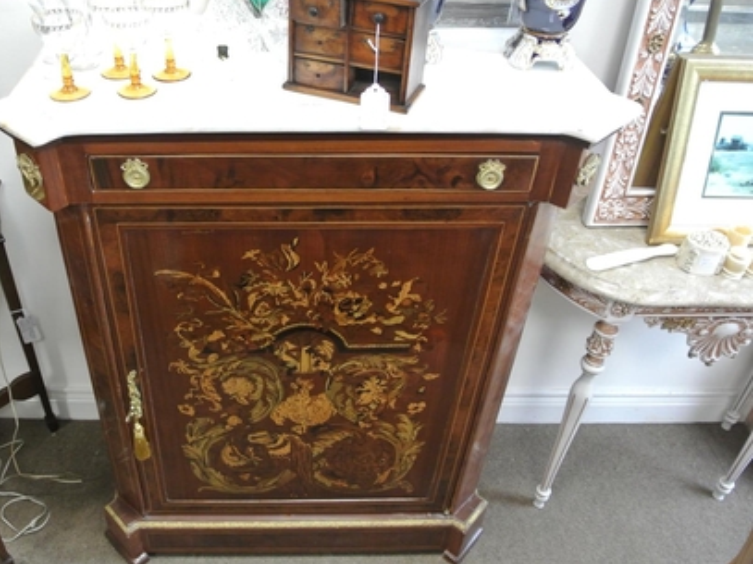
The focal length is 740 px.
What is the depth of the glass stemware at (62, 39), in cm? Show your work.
Endpoints: (74, 9), (74, 70)
True span ≈ 9.7 cm
Span in pixels = 70 - 9 = 61 px
Distance from the camera = focal length · true span / span in pixels = 740 · 9.7 / 61 = 117.7 cm
